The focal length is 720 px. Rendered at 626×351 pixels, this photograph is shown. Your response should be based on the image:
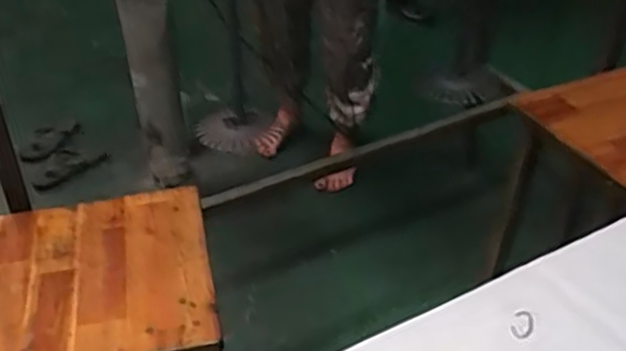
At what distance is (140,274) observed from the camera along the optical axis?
0.891 m

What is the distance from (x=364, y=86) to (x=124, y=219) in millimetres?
1195

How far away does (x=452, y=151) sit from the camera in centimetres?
186.4

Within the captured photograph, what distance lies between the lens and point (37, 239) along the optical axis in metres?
0.935

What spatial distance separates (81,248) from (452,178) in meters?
1.169

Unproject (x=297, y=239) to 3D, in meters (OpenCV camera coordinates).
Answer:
(-0.041, 0.163, 1.857)

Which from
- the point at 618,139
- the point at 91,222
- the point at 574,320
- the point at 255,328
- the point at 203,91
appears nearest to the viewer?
the point at 574,320

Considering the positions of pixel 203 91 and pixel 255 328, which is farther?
pixel 203 91

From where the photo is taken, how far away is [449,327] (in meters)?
0.597

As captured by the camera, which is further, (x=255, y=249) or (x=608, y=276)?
(x=255, y=249)

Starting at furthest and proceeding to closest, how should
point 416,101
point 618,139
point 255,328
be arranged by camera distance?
1. point 416,101
2. point 255,328
3. point 618,139

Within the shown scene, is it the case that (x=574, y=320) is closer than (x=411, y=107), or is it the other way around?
(x=574, y=320)

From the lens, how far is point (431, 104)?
1927 mm

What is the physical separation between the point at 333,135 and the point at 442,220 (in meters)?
0.438

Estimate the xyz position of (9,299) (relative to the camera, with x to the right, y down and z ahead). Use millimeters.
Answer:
(-356, 146, 833)

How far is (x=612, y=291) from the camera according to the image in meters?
0.632

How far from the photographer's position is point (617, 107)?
1179 millimetres

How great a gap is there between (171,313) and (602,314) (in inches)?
17.91

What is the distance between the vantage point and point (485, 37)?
6.349 feet

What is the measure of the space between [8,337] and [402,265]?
47.33 inches

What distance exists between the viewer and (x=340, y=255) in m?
1.858

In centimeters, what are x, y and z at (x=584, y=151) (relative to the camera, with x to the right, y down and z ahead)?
(38.0, -3.5, 105.0)

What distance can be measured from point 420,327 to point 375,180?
1.327 m
